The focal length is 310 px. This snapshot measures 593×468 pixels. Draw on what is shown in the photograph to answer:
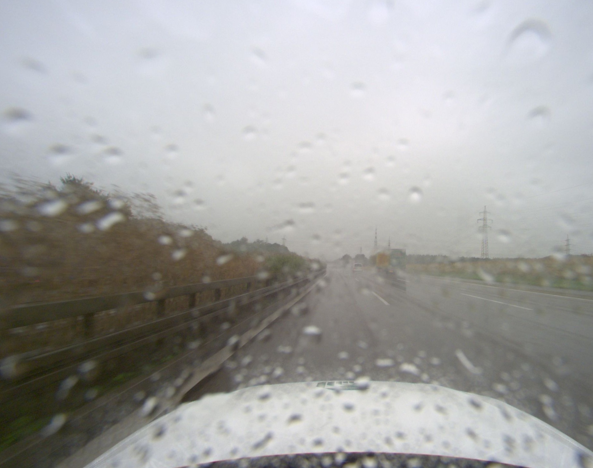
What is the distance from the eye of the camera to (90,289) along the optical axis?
14.0 feet

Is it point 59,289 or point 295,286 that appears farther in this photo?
point 295,286

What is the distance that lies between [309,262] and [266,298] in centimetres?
1290

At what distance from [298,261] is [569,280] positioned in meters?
19.7

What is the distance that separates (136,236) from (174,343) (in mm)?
1838

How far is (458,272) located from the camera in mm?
41135

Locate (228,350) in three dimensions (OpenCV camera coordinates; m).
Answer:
(-1.19, 2.08, 5.64)

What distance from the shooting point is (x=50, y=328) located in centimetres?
424

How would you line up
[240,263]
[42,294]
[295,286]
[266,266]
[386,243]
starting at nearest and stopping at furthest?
[42,294]
[240,263]
[266,266]
[295,286]
[386,243]

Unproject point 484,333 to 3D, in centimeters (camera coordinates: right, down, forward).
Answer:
(395, 206, 595)

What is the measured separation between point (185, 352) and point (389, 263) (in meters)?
41.6

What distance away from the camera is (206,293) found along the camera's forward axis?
907 cm

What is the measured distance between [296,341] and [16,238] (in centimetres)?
427

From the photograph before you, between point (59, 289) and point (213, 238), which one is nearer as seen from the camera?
point (59, 289)

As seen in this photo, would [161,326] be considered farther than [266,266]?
No

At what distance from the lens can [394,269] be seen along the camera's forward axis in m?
43.5

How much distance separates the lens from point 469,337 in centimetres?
578

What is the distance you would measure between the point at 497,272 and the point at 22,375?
37159 millimetres

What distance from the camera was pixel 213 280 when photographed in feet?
24.1

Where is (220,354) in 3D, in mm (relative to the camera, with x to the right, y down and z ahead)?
(-1275, 2053, 5388)

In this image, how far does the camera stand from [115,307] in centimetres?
439

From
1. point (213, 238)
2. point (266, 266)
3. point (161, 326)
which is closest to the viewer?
point (161, 326)

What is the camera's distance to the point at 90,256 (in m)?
4.89
